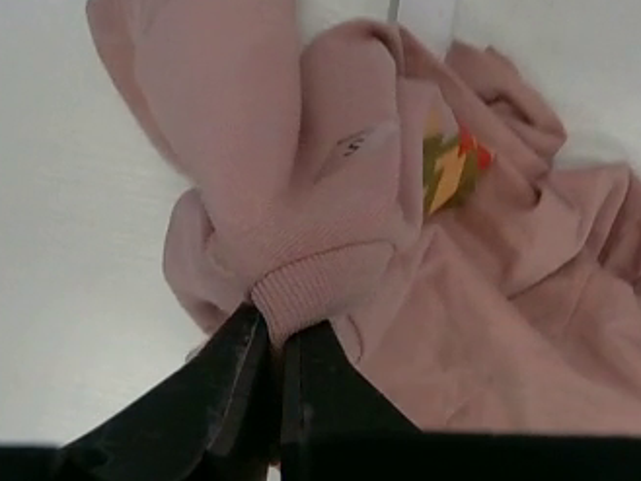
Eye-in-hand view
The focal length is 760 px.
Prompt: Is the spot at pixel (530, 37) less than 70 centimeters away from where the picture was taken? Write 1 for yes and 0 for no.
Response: 1

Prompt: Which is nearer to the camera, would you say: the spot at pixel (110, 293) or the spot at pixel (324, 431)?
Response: Between the spot at pixel (110, 293) and the spot at pixel (324, 431), the lens is nearest to the spot at pixel (324, 431).

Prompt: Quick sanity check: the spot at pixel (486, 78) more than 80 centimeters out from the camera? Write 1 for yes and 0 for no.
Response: 0

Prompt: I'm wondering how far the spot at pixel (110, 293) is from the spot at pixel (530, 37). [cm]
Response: The segment joining the spot at pixel (530, 37) and the spot at pixel (110, 293) has a length of 26.2 centimeters.

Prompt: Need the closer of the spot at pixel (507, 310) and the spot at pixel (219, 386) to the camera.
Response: Depth-wise, of the spot at pixel (507, 310) and the spot at pixel (219, 386), the nearer is the spot at pixel (219, 386).

